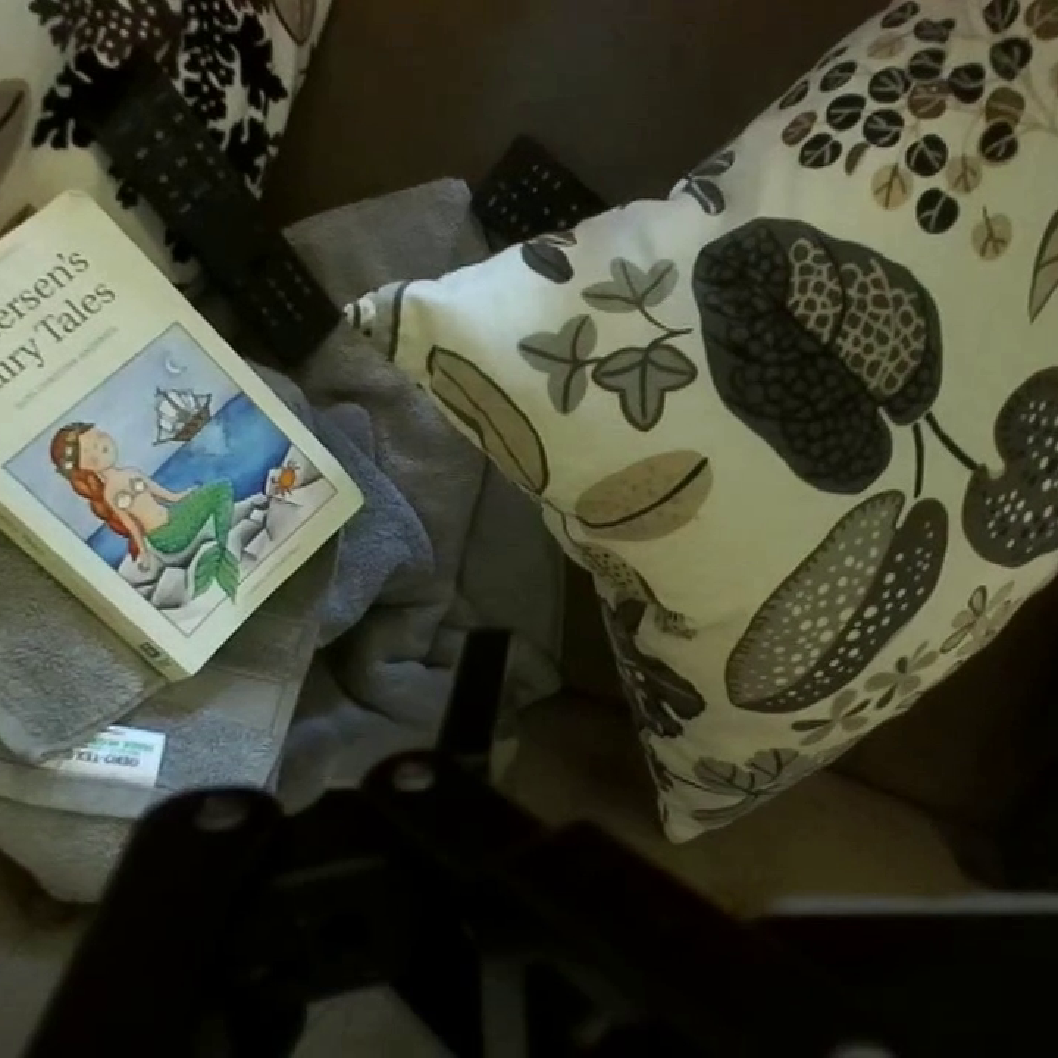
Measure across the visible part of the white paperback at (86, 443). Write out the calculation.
True span: about 13.0 cm
Edge pixels: (2, 528), (207, 323)
Span in pixels = sqrt((207 - 2)^2 + (528 - 323)^2) = 290 px
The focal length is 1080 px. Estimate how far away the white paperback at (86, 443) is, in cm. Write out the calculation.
Depth = focal length * true span / span in pixels = 1080 * 13.0 / 290 = 48.4 cm
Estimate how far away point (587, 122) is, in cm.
65.0
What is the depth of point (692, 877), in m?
0.71
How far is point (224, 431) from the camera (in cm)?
52.3
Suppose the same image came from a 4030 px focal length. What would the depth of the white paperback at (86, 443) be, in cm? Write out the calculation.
Depth = focal length * true span / span in pixels = 4030 * 13.0 / 290 = 180.7 cm
